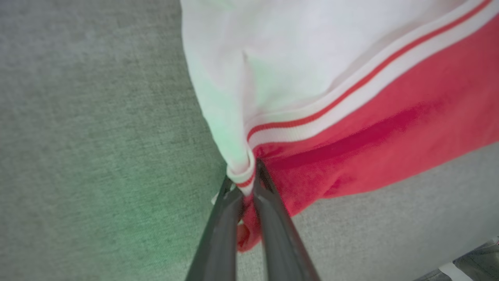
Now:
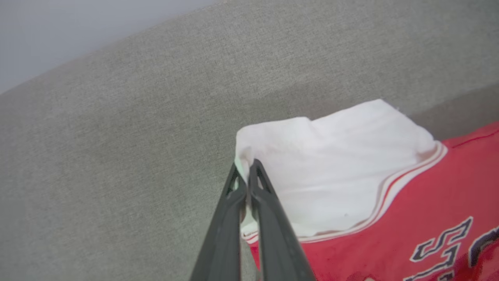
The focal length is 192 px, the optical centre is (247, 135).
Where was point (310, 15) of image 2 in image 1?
out of view
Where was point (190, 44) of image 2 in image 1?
out of view
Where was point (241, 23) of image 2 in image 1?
out of view
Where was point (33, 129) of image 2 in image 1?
out of view
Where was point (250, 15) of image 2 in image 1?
out of view
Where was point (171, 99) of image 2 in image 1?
out of view
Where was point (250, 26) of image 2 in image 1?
out of view
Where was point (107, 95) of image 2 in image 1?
out of view
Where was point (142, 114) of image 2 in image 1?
out of view
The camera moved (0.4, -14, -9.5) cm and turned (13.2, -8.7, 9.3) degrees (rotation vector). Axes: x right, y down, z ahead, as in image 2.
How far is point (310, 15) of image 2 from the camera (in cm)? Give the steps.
Same point in image 1: out of view, so can't triangulate
Depth by eye ~ 21.7 cm
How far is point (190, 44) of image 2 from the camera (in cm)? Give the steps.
Same point in image 1: out of view, so can't triangulate
Depth by eye ~ 20.8 cm
